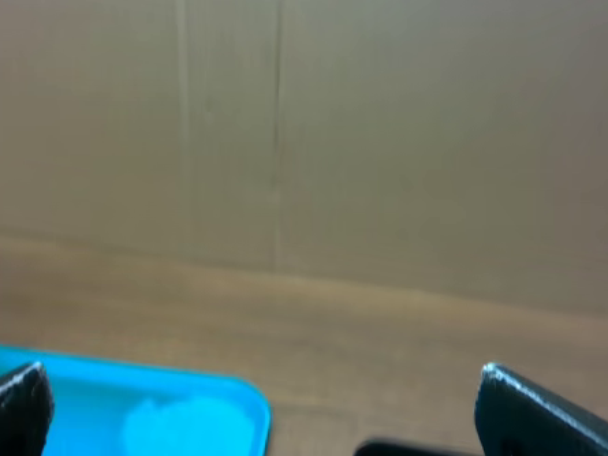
> Estimate depth: the cardboard wall at (x=279, y=118).
586 mm.
> How far off is the surface at (x=586, y=154) from whoever took this picture?
538 mm.
> how much further back is the surface at (x=182, y=216) compared to the surface at (x=340, y=342)
151 mm.
> Quick check: how far is the surface at (x=182, y=216) from the surface at (x=141, y=359)?
259 mm.
> depth of the surface at (x=399, y=221)
607 mm.
> Estimate depth: the surface at (x=105, y=111).
629 mm.
> Depth reading at the surface at (x=582, y=191)?
554 mm.
> distance the surface at (x=399, y=221) and the cardboard wall at (x=279, y=118)
212 mm.
